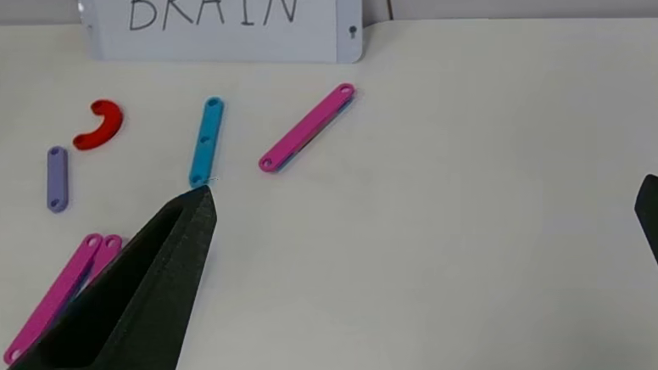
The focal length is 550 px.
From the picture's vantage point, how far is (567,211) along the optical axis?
44.5 centimetres

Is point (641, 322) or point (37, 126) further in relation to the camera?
point (37, 126)

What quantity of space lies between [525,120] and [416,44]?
0.519 feet

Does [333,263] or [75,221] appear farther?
[75,221]

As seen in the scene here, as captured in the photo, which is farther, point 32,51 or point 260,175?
point 32,51

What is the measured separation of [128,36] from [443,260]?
47.2cm

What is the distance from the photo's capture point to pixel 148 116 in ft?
2.077

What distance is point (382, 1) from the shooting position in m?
0.626

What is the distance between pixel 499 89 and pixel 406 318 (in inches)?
10.15

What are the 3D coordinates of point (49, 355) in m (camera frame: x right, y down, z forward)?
(-0.041, 0.026, 0.085)

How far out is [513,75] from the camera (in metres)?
0.550

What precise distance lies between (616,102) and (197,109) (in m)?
0.429

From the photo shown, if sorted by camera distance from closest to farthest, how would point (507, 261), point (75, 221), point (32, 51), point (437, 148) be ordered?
point (507, 261)
point (437, 148)
point (75, 221)
point (32, 51)

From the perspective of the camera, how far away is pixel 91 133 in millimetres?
628

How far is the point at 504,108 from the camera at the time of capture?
0.527m

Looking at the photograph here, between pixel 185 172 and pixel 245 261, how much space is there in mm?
132

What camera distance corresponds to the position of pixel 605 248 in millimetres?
418

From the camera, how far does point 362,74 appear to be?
1.959 ft

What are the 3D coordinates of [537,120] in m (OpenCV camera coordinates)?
(0.197, -0.061, 0.510)

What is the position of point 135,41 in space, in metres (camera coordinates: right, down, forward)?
(-0.226, -0.168, 0.687)

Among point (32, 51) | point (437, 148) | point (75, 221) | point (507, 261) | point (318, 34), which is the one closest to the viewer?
point (507, 261)

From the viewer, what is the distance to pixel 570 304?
0.398 meters

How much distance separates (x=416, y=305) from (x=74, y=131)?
44.1 cm
